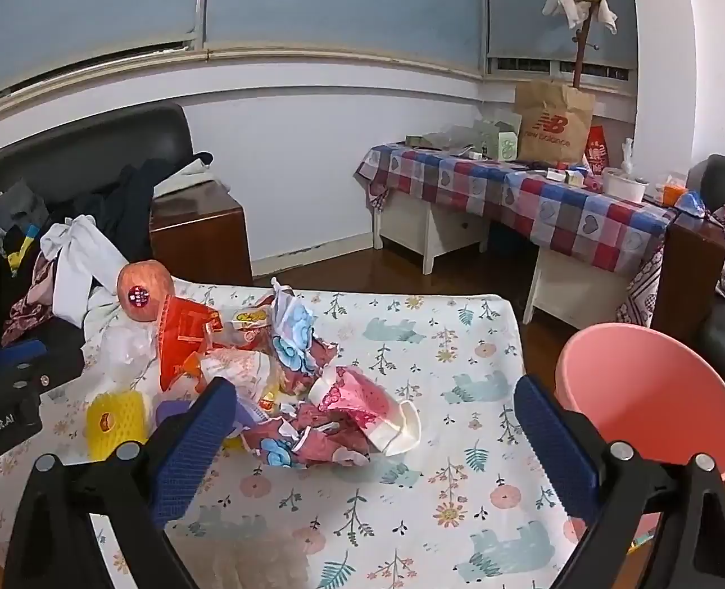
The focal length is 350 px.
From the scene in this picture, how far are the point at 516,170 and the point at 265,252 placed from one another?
3.512 feet

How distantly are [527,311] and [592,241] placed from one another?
0.388 meters

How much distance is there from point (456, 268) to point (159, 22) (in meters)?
1.622

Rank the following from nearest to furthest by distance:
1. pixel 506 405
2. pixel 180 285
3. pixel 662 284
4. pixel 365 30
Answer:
pixel 506 405
pixel 180 285
pixel 662 284
pixel 365 30

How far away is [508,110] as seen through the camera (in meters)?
1.232

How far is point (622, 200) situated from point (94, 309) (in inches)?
55.18

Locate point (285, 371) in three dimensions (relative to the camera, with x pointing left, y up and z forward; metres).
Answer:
(0.065, -0.066, 0.286)

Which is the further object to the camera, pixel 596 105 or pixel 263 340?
pixel 596 105

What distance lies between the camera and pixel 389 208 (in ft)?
5.212

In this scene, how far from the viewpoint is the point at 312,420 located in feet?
0.787

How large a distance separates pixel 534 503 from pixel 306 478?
0.162 meters

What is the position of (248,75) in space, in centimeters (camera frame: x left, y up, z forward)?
(42.4, 78.8, 102.7)

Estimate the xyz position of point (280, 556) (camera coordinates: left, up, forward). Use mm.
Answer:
(53, -164, 167)

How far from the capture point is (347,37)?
117.5 cm

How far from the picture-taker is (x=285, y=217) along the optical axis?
4.753 ft

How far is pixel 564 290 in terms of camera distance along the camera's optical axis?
1.005 m

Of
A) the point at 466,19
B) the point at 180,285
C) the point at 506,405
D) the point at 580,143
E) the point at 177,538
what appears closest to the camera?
the point at 177,538

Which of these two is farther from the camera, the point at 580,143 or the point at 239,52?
the point at 580,143

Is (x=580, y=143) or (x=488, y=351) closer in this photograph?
(x=488, y=351)

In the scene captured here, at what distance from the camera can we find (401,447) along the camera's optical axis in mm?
232

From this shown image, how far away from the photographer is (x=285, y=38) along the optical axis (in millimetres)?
1049

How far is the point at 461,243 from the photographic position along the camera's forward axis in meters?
1.578

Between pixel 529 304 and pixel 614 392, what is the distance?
0.866 meters
